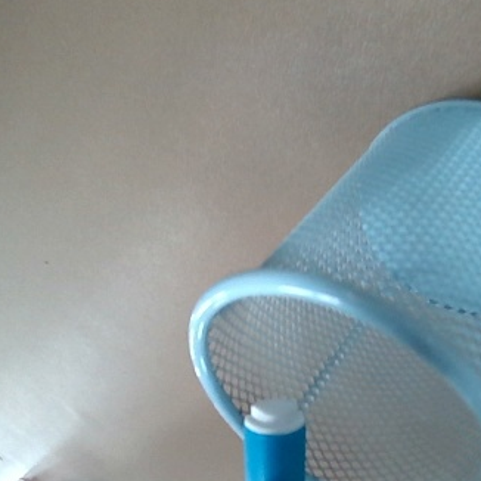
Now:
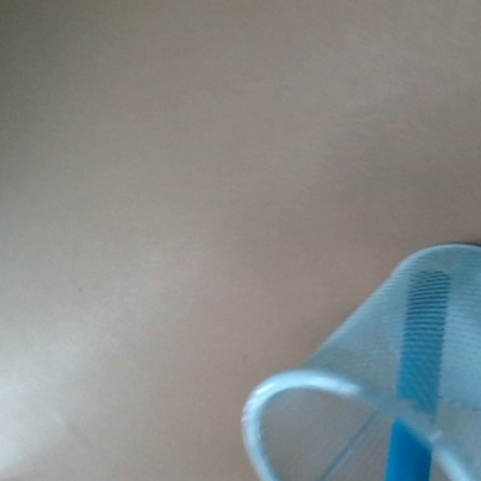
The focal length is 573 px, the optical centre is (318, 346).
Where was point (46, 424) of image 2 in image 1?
[58, 413]
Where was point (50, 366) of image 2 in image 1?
[44, 352]
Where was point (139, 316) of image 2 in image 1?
[111, 280]
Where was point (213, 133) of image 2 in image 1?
[129, 36]
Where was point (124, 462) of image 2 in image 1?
[139, 440]
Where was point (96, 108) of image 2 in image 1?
[1, 39]
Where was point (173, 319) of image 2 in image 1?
[145, 276]
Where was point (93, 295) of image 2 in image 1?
[61, 266]
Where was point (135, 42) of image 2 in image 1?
out of view
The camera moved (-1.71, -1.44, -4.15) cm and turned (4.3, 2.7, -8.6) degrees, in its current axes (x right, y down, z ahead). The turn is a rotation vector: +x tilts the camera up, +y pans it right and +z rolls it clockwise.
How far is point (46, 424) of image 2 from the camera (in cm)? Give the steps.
Match in image 1: (58, 413)
Lens distortion: small
Corrected for the turn = (58, 413) rotated by (-4.3, -2.7, 8.6) degrees = (11, 416)
Parallax in x = 11 - 46 = -35 px
Pixels from centre = 11 - 318 = -307 px
Depth = (focal length * move right - pixels from centre * move ahead) / parallax = (573 * (-1.71) - (-307) * (-4.15)) / (-35) = (-979.83 - 1274.05) / (-35) = -2253.88 / (-35) = 64.4 cm
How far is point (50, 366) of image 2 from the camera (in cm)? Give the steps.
Match in image 1: (44, 352)
Lens distortion: small
Corrected for the turn = (44, 352) rotated by (-4.3, -2.7, 8.6) degrees = (9, 351)
Parallax in x = 9 - 50 = -41 px
Pixels from centre = 9 - 318 = -309 px
Depth = (focal length * move right - pixels from centre * move ahead) / parallax = (573 * (-1.71) - (-309) * (-4.15)) / (-41) = (-979.83 - 1282.35) / (-41) = -2262.18 / (-41) = 55.2 cm
